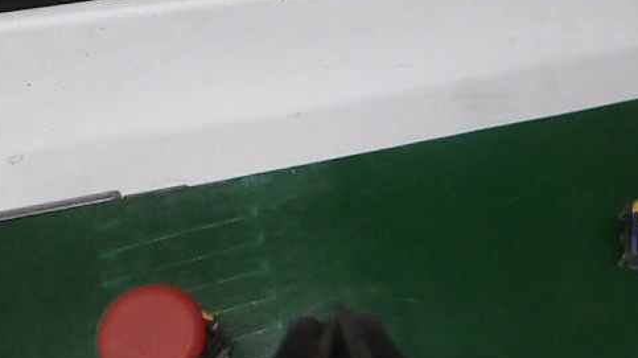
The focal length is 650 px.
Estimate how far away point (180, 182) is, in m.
0.410
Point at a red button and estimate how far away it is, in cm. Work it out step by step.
Pixel: (151, 330)
Edge pixels: (97, 336), (205, 336)
Size in pixels = 205 − 97 = 108 px
Real size ≈ 4.0 cm
Depth = focal length × real size / size in pixels = 650 × 4.0 / 108 = 24.1 cm
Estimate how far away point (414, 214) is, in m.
0.336
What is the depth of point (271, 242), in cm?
32.7
